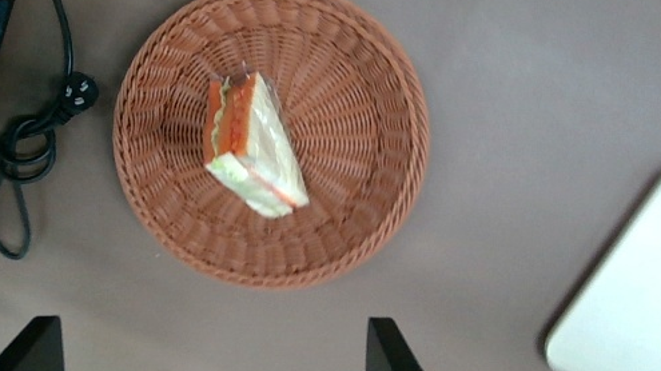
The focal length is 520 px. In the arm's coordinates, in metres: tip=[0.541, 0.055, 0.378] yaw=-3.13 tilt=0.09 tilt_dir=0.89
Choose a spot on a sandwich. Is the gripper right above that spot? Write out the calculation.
Sandwich: pixel (251, 150)
Spot straight below the gripper: (259, 146)
Offset right in the image ~ -0.005 m
Offset up in the image ~ -0.001 m
Image right, in the arm's axes = (cos(yaw), sin(yaw)) = (cos(-3.13), sin(-3.13)) = (-1.000, -0.012)
Image up, in the arm's axes = (-sin(yaw), cos(yaw)) = (0.012, -1.000)
Move = offset right * image right + offset up * image up = -0.005 * (-1.000, -0.012) + (-0.001) * (0.012, -1.000) = (0.005, 0.001) m
Target = tip + move = (0.541, 0.055) + (0.005, 0.001) = (0.546, 0.056) m
Distance to move = sqrt(0.005**2 + 0.001**2) = 0.005 m
Lined up (within 0.02 m)? 0.005 < 0.02, so yes
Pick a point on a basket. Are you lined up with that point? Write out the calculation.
Basket: pixel (347, 98)
Spot straight below the gripper: (259, 146)
Offset right in the image ~ 0.082 m
Offset up in the image ~ 0.026 m
Image right, in the arm's axes = (cos(yaw), sin(yaw)) = (cos(-3.13), sin(-3.13)) = (-1.000, -0.012)
Image up, in the arm's axes = (-sin(yaw), cos(yaw)) = (0.012, -1.000)
Move = offset right * image right + offset up * image up = 0.082 * (-1.000, -0.012) + 0.026 * (0.012, -1.000) = (-0.082, -0.027) m
Target = tip + move = (0.541, 0.055) + (-0.082, -0.027) = (0.459, 0.028) m
Distance to move = sqrt((-0.082)**2 + (-0.027)**2) = 0.086 m
Lined up (within 0.02 m)? 0.086 >= 0.02, so no
